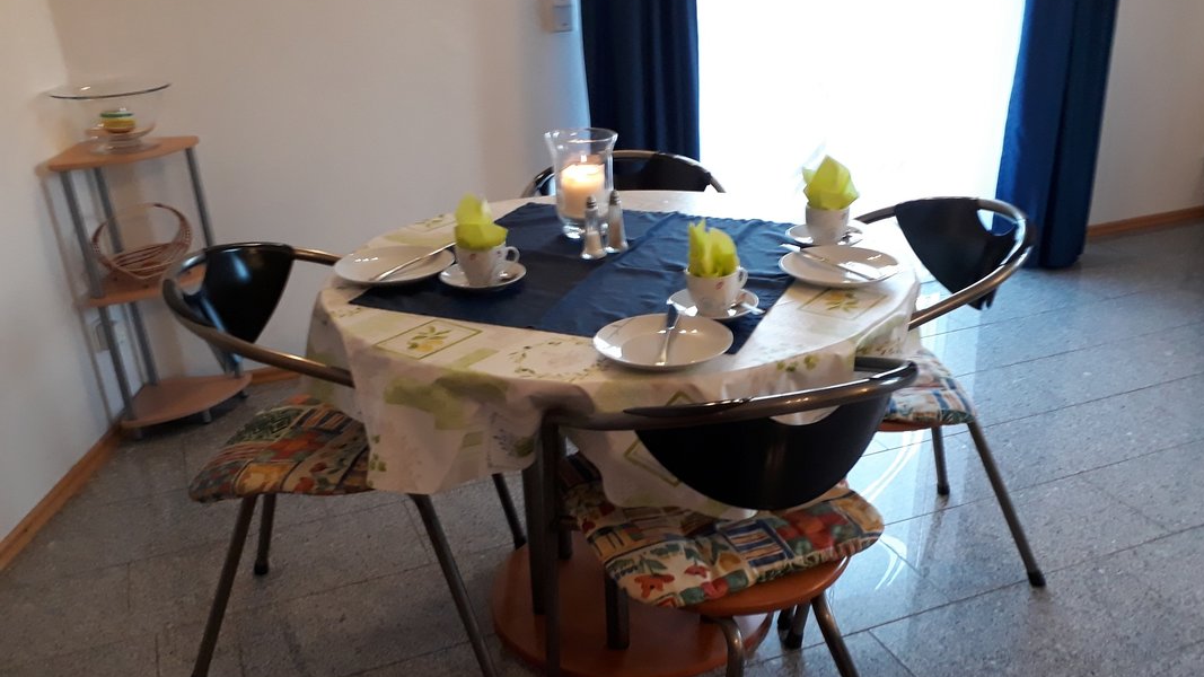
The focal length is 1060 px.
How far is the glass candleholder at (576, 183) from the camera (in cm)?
207.1
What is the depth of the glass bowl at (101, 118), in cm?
272.4
